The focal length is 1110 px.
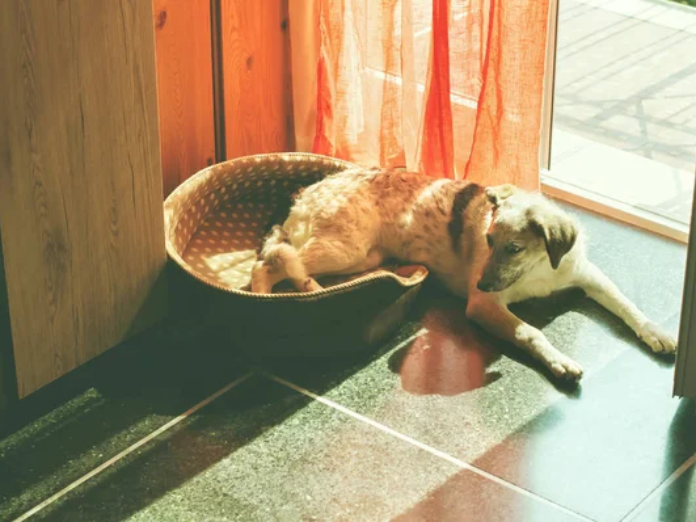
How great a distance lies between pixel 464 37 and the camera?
3.58 meters

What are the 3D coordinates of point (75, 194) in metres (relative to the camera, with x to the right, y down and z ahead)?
(-0.68, -0.17, 2.78)

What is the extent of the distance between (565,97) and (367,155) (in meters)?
0.92

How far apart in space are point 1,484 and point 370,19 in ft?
6.54

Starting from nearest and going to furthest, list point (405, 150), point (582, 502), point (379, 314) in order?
1. point (582, 502)
2. point (379, 314)
3. point (405, 150)

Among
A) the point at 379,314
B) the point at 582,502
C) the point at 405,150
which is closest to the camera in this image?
the point at 582,502

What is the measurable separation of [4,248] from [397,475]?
1095 millimetres

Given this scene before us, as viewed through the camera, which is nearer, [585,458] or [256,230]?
[585,458]

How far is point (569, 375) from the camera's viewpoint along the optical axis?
3.07 metres

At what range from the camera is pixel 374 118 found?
3.99 m

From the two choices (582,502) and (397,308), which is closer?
(582,502)

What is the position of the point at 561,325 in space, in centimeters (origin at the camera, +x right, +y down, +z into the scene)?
(65, 20, 338)

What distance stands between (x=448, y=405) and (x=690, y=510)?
27.2 inches

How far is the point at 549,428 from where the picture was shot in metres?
2.91

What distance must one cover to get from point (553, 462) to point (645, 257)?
1165 mm

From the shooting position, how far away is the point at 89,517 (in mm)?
2602

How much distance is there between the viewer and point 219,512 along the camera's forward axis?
2615 millimetres

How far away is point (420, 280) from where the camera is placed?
3336mm

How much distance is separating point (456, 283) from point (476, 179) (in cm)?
44

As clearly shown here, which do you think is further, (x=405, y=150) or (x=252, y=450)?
(x=405, y=150)

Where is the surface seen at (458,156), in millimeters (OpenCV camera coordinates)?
(377, -357, 3803)

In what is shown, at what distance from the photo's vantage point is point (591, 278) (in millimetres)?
3425

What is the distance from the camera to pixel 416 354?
10.6 feet
